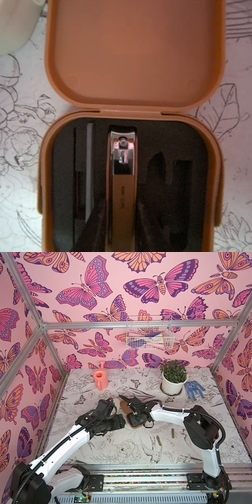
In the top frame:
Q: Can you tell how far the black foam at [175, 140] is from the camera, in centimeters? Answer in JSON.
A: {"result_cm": 9.1}
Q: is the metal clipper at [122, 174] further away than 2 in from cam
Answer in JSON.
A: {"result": true}
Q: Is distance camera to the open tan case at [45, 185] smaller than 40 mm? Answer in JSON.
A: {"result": false}
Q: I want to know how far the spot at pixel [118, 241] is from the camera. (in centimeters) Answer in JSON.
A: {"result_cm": 8.6}
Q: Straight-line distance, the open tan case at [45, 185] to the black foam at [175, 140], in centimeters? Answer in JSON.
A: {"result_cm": 8.7}
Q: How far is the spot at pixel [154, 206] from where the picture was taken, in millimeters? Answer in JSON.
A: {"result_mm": 94}
